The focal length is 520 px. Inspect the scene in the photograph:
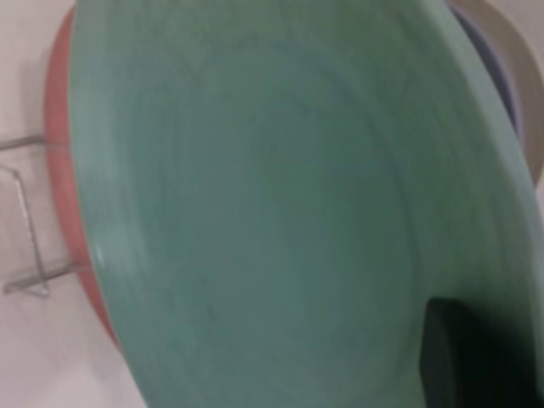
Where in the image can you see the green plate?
[256,213]

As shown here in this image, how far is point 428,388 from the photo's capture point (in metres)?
0.12

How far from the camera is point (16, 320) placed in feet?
1.10

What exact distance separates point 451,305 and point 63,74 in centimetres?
27.0

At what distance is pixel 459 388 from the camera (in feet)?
0.29

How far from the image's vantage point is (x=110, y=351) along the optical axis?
14.66 inches

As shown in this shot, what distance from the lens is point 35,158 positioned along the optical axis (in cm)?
34.3

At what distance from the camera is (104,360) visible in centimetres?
37.0

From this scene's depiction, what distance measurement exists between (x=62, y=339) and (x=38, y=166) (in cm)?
11.8

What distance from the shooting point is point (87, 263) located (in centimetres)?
33.8

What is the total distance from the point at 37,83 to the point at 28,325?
15.9 cm

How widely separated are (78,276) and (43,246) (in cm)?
3.0

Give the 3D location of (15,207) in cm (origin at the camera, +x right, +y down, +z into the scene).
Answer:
(-16.2, 0.0, 33.6)

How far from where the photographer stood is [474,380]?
0.09m

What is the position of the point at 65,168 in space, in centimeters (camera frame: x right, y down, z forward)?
(-13.1, -2.6, 33.9)
